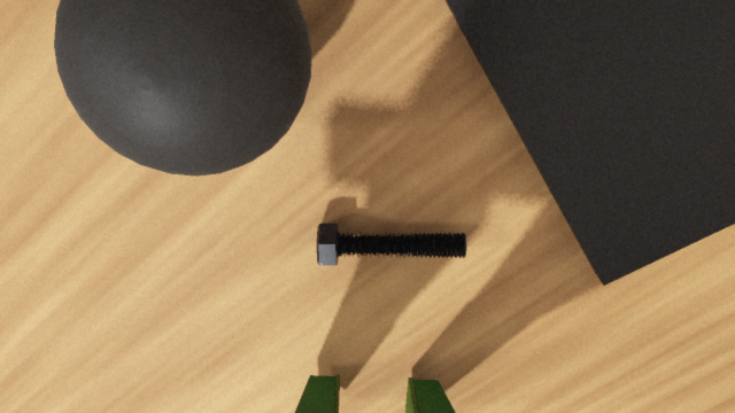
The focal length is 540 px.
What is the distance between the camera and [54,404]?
5.98 inches

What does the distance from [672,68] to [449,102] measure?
4.3 cm

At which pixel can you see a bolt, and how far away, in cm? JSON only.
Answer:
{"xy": [383, 244], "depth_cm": 12.0}

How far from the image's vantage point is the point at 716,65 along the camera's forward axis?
0.104 metres

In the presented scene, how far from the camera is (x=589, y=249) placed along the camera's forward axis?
0.122 meters

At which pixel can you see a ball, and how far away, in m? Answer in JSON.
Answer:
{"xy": [185, 77], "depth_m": 0.073}

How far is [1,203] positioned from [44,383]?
0.055 meters

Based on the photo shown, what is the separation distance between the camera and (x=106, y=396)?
0.150 meters

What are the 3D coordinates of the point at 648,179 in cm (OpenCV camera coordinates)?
(5.9, -0.6, 11.4)

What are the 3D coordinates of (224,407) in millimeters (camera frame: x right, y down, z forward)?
(-40, 56, 151)

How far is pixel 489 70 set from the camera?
105 millimetres

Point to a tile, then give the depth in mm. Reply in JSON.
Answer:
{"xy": [619, 115], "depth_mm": 108}

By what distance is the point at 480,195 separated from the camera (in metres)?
0.122

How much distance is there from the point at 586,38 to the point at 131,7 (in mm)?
79

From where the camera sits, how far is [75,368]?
0.480ft

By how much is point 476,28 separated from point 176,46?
0.056 m

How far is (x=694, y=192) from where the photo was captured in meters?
0.115
